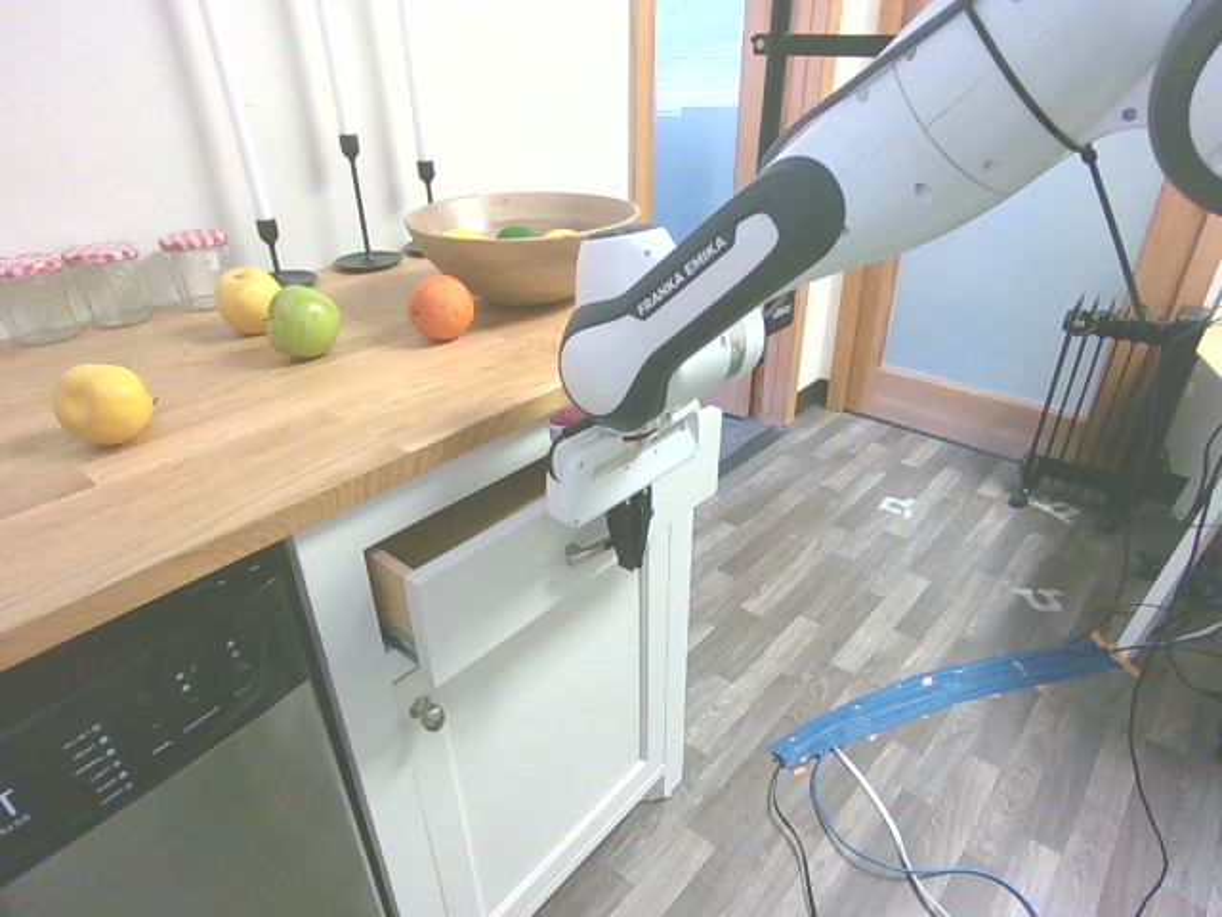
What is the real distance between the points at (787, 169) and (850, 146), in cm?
3.6
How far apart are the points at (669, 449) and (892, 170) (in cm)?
39.6
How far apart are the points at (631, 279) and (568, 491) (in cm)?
19.4
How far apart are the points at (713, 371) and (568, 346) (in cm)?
11.4
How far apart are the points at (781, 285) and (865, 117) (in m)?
0.100
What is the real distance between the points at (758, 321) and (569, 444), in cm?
19.8
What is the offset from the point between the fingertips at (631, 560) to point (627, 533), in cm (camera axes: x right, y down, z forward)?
-0.5, -3.3, -3.7
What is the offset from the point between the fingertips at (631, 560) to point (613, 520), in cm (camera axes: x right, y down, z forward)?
-1.9, -4.6, -3.6
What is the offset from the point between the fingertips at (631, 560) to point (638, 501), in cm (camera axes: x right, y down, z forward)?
0.7, -6.6, -3.9
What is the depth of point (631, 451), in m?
0.727
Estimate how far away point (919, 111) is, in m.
0.397
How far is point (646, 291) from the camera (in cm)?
50.5
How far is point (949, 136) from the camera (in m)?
0.402
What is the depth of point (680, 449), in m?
0.782
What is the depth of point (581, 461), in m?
0.675
